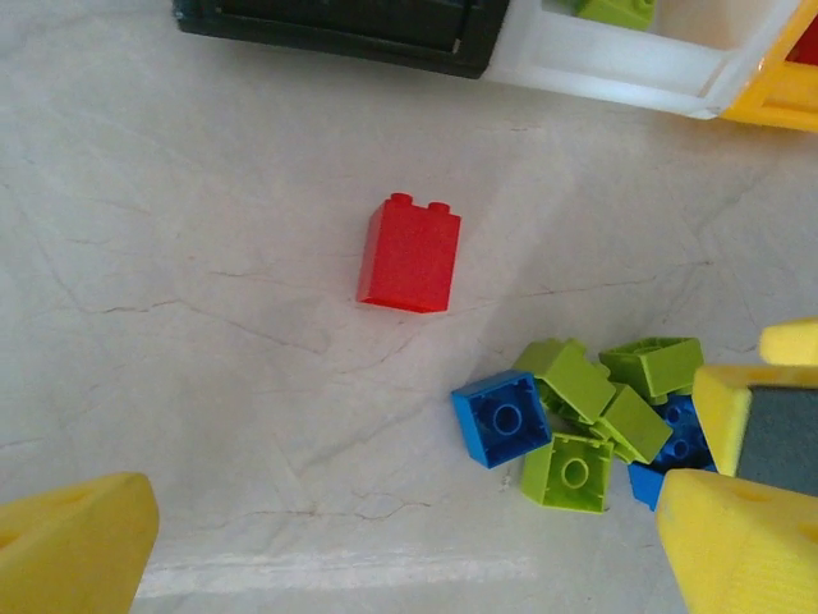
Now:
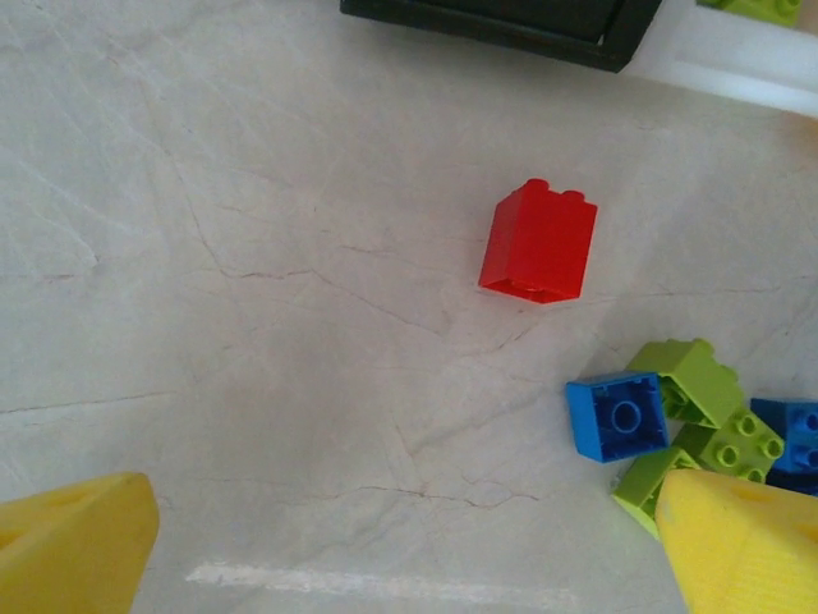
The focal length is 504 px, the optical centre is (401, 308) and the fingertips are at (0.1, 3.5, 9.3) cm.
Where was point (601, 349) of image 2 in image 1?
[485, 353]
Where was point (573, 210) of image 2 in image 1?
[438, 222]
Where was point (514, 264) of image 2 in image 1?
[382, 281]
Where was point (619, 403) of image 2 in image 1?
[499, 407]
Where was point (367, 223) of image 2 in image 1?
[235, 246]
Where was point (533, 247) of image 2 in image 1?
[398, 263]
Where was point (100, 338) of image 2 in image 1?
out of view
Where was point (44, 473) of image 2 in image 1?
out of view
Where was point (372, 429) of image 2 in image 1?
[256, 454]
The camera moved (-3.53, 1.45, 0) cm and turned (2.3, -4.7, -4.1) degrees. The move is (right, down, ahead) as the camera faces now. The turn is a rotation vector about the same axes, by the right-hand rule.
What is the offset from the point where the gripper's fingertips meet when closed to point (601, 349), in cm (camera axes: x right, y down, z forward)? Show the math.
In image 1: (485, 353)
Lens distortion: small
Corrected for the turn = (485, 353) rotated by (-2.3, 4.7, 4.1) degrees = (524, 382)
Disparity in x = 524 - 601 = -77 px
Pixels from centre = 524 - 401 = 123 px
Depth = (focal length * move right - pixels from centre * move ahead) / disparity = (504 * (-3.53) - 123 * 0) / (-77) = (-1779.12 - 0) / (-77) = -1779.12 / (-77) = 23.1 cm
Right of the camera = (x - centre x) * depth / focal length = (601 - 401) * 23.1 / 504 = 9.2 cm
Down from the camera = (y - centre y) * depth / focal length = (349 - 308) * 23.1 / 504 = 1.9 cm
Offset = (right, down, depth) - fingertips = (9.2, 1.9, 23.1) - (0.1, 3.5, 9.3) = (9.1, -1.6, 13.8) cm
Between the fingers? no
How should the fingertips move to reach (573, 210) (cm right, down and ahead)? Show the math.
In image 1: (438, 222)
Lens distortion: small
Corrected for the turn = (438, 222) rotated by (-2.3, 4.7, 4.1) degrees = (485, 246)
Disparity in x = 485 - 573 = -88 px
Pixels from centre = 485 - 401 = 84 px
Depth = (focal length * move right - pixels from centre * move ahead) / disparity = (504 * (-3.53) - 84 * 0) / (-88) = (-1779.12 - 0) / (-88) = -1779.12 / (-88) = 20.2 cm
Right of the camera = (x - centre x) * depth / focal length = (573 - 401) * 20.2 / 504 = 6.9 cm
Down from the camera = (y - centre y) * depth / focal length = (210 - 308) * 20.2 / 504 = -3.9 cm
Offset = (right, down, depth) - fingertips = (6.9, -3.9, 20.2) - (0.1, 3.5, 9.3) = (6.8, -7.4, 10.9) cm
Between the fingers? no
